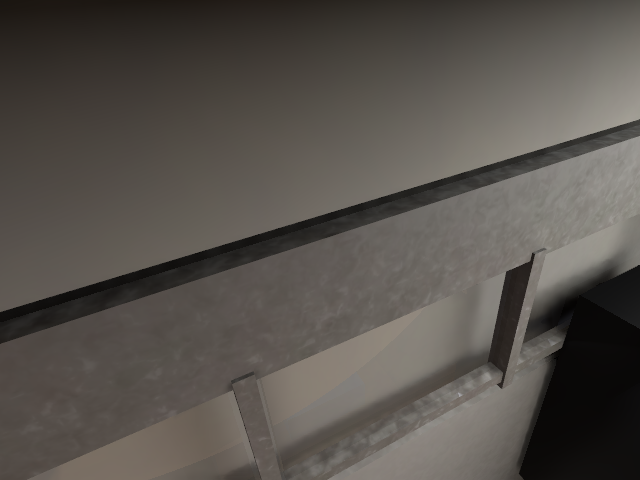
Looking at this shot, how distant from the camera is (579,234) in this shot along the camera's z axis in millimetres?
1185

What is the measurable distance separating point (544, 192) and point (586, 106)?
0.243 meters

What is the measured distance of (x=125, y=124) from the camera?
21.84 inches

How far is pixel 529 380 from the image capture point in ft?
5.309

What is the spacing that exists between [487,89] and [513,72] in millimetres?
75

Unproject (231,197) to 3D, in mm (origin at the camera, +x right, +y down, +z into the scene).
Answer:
(-156, -75, 675)

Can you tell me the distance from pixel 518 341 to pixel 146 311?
3.904ft

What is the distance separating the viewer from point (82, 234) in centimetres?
59.4

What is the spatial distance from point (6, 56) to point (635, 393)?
6.005ft

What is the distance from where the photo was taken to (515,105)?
2.886 ft

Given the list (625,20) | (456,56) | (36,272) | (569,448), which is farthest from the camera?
(569,448)

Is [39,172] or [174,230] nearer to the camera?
[39,172]

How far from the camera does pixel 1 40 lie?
0.460 meters

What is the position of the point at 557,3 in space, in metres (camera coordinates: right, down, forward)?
(0.500, -0.498, 0.804)

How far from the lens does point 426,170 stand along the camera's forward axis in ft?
2.781

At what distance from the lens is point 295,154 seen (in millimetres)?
693

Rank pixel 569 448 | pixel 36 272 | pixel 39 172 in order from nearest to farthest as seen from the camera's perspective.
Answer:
pixel 39 172
pixel 36 272
pixel 569 448

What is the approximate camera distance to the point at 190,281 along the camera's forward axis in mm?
669

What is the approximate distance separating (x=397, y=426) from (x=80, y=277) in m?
1.045

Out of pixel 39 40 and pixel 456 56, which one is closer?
pixel 39 40

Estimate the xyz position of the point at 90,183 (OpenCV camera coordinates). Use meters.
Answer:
(-0.341, -0.084, 0.568)

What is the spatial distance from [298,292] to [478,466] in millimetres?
1606
